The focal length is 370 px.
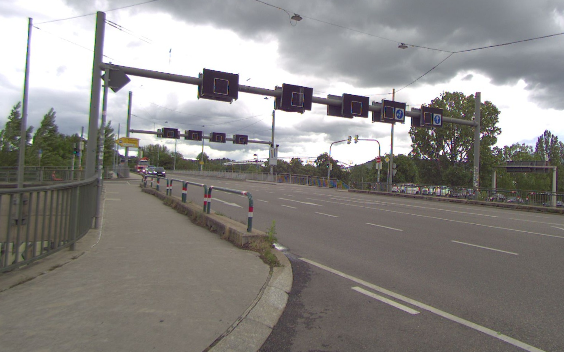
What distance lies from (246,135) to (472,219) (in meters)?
43.5

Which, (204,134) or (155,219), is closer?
(155,219)

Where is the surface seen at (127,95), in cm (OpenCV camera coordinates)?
(-1903, -963, 4697)

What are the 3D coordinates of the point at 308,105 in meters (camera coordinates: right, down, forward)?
(1.46, -3.74, 20.60)

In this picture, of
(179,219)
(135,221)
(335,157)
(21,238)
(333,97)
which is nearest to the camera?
(135,221)

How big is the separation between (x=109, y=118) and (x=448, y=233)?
4046 centimetres

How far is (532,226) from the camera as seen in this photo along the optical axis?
10011 mm

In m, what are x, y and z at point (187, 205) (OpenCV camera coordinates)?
(-2.67, 0.80, 10.86)

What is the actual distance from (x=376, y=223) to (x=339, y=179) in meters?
47.1

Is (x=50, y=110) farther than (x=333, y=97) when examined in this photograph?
Yes

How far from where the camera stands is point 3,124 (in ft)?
138

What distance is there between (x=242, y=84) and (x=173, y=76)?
3.41 metres

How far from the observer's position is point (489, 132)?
6832 cm

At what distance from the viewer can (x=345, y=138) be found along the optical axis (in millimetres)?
47500

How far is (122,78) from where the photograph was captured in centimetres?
794

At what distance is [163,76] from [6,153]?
33720 mm

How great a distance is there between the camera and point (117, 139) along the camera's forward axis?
46.5m

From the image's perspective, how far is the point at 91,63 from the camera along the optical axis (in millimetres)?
16523

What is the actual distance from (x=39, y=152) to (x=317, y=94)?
95.6 feet

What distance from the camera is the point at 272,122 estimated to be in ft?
181

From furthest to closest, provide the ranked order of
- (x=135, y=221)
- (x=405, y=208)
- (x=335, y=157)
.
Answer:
(x=335, y=157), (x=405, y=208), (x=135, y=221)

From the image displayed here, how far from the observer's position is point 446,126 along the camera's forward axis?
221 feet

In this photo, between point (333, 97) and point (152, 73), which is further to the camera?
point (333, 97)
